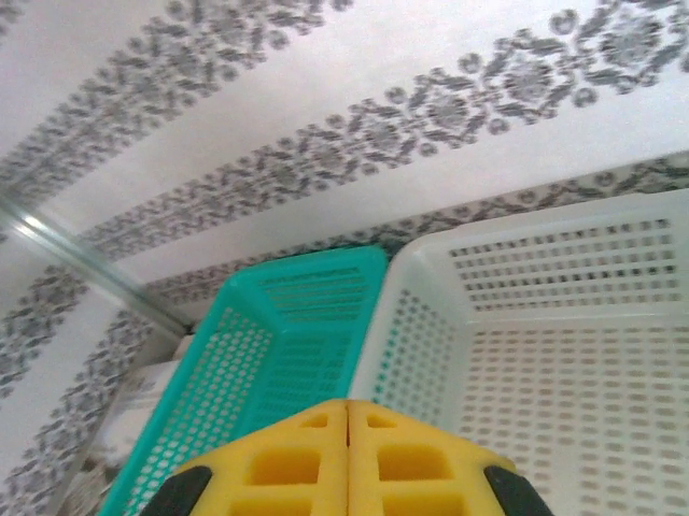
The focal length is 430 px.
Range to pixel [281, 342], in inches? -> About 22.8 in from the camera.
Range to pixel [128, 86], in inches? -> About 15.5 in from the camera.
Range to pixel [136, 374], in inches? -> About 27.1 in from the camera.
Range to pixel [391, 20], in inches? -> About 11.2 in from the camera.
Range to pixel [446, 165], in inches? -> About 14.4 in from the camera.
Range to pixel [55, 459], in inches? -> About 24.9 in from the camera.
